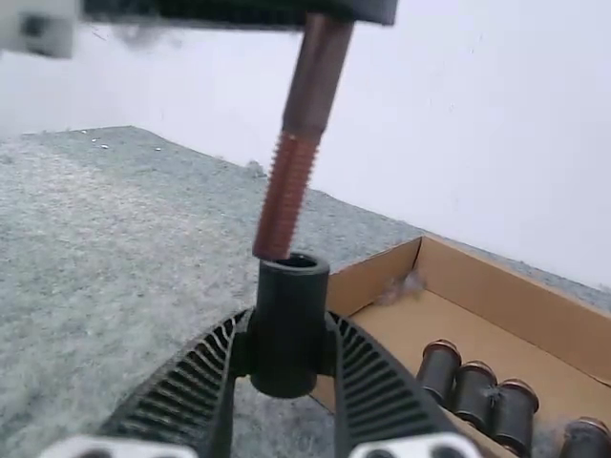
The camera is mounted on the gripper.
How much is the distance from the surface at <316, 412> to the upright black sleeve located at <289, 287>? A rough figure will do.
Looks like 13 centimetres.
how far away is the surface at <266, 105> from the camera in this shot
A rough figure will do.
Estimated at 53 centimetres.
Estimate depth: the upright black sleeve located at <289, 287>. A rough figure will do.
Roughly 11 centimetres from the viewpoint.
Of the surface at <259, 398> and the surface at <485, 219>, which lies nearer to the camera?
I'd say the surface at <259, 398>.
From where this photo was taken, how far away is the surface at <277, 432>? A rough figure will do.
It's about 20 centimetres away.
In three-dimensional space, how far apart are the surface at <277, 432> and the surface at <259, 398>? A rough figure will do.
It's about 2 centimetres.
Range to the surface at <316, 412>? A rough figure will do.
Close to 21 centimetres.
